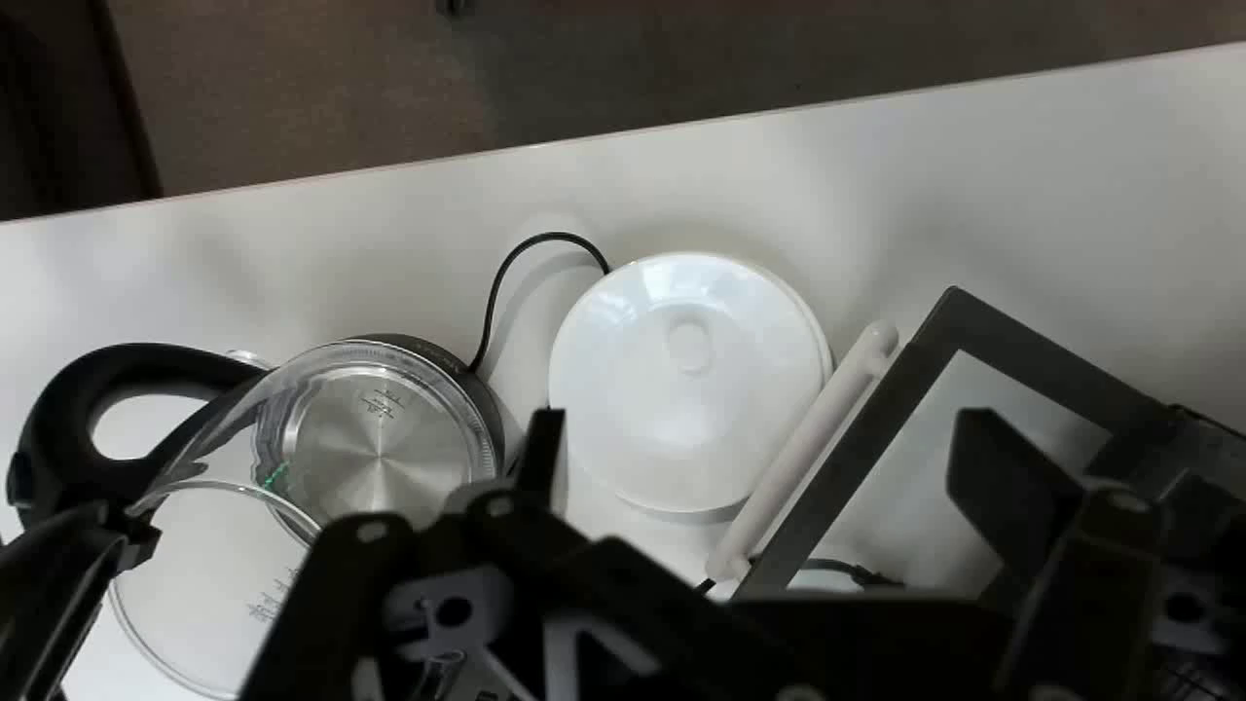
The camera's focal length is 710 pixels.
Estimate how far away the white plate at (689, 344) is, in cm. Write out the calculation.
True size ≈ 17.3 cm
Opposite edges: (603, 483), (752, 266)
Size in pixels = √((752 − 603)² + (483 − 266)²) = 263 px
Depth = focal length × true size / size in pixels = 710 × 17.3 / 263 = 46.7 cm
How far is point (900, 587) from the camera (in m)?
0.485
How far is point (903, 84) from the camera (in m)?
1.099
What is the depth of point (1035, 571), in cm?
12.7
